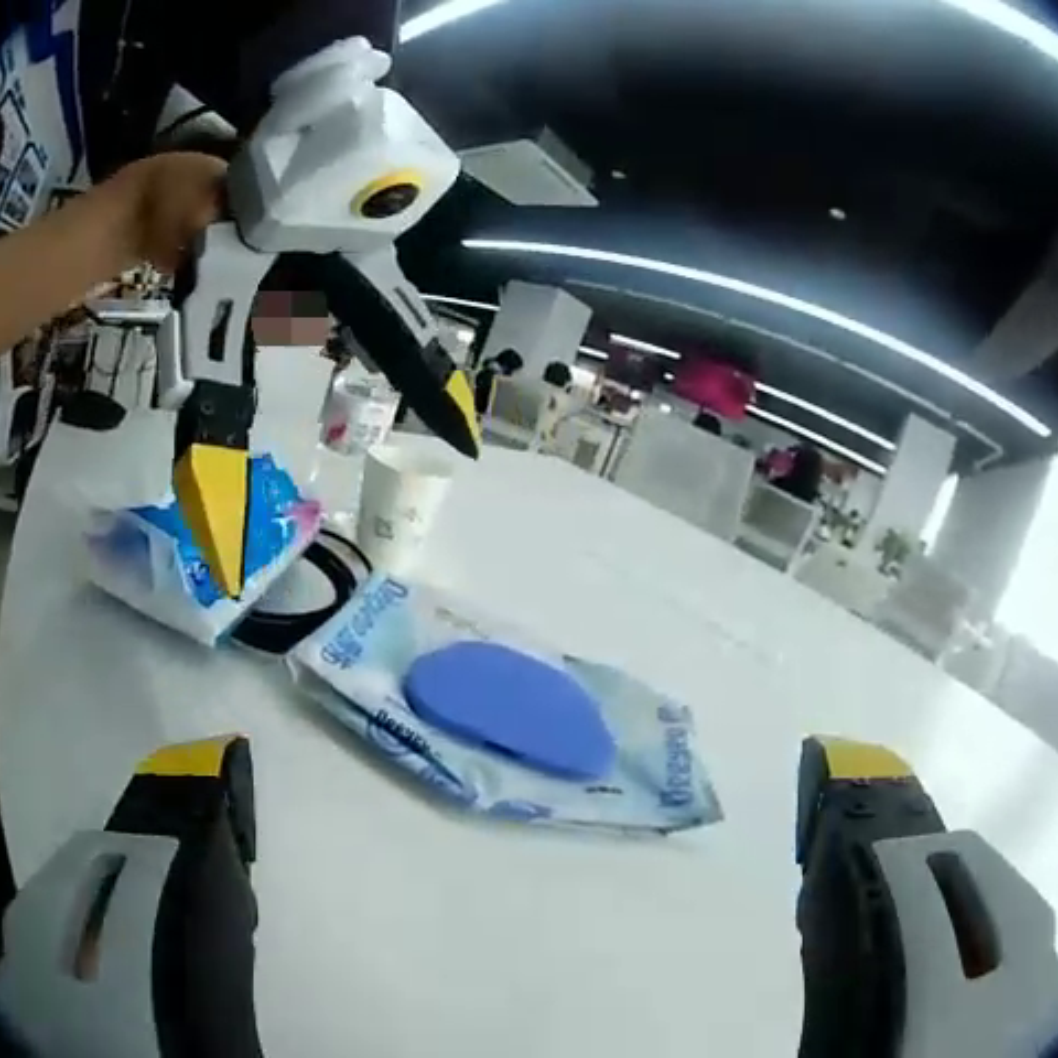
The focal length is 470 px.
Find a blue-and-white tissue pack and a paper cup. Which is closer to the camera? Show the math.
Blue-and-white tissue pack: at (353, 662), depth ≈ 20.8 cm
Paper cup: at (402, 483), depth ≈ 32.2 cm
Comparison: 20.8 < 32.2
Answer: blue-and-white tissue pack
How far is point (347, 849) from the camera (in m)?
0.138
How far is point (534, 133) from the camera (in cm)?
221.9
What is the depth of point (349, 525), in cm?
40.0
